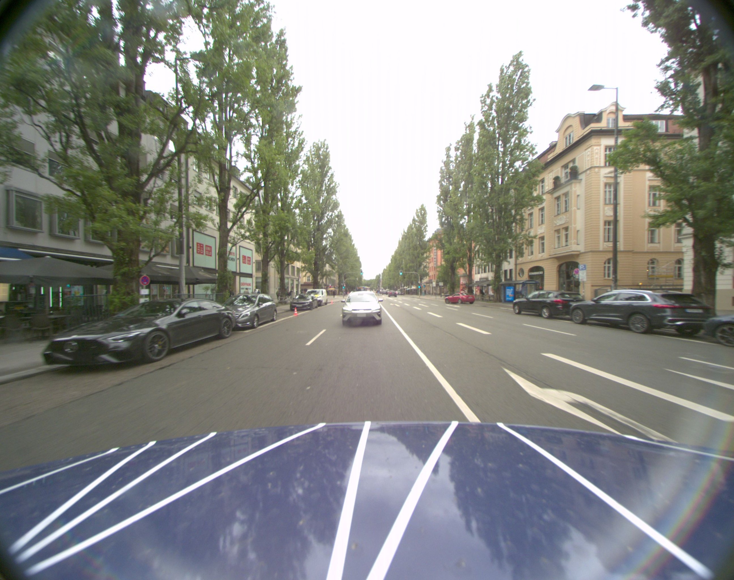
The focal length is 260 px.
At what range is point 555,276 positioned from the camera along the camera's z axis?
3250cm

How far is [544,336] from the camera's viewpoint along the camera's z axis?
8.95 meters

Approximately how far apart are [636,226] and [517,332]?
3075 cm

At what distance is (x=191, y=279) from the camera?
1629cm

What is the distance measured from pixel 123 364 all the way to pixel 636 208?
42.1 meters

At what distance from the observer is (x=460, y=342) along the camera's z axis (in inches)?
308

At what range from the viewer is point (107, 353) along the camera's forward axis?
517 cm

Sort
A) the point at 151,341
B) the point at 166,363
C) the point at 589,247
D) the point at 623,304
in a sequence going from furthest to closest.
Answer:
1. the point at 589,247
2. the point at 623,304
3. the point at 166,363
4. the point at 151,341

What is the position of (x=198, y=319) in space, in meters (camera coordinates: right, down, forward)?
(-4.95, 0.77, 7.53)

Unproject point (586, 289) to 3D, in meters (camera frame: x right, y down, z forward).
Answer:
(23.48, -0.41, 27.69)

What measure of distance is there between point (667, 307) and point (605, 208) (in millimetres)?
24950

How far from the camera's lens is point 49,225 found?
1403cm

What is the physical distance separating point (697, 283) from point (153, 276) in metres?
27.0

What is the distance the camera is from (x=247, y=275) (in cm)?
3676

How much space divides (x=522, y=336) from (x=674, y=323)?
495 centimetres

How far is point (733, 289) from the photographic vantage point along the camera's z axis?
16.6 metres

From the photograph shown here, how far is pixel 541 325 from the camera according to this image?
12.0 m

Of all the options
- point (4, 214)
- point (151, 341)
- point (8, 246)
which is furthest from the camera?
point (4, 214)

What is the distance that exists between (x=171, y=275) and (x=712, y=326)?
905 inches

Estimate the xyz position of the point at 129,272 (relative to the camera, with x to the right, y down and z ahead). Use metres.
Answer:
(-9.97, -0.86, 10.76)

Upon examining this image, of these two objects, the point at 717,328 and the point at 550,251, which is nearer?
the point at 717,328

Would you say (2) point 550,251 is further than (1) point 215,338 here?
Yes

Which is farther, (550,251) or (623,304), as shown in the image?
(550,251)
